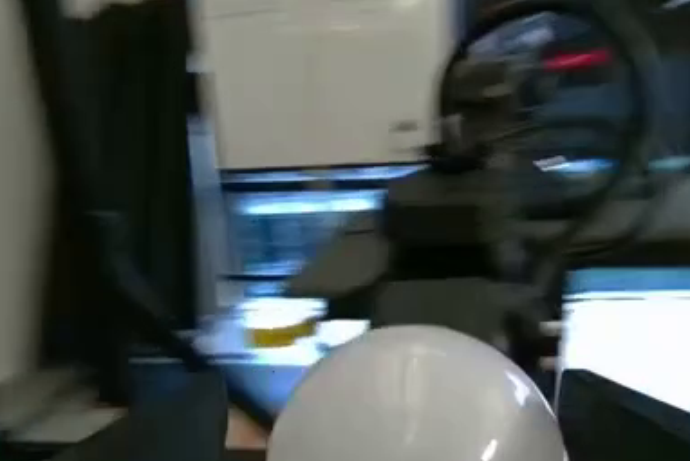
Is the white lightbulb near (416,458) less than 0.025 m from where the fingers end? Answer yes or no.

Yes

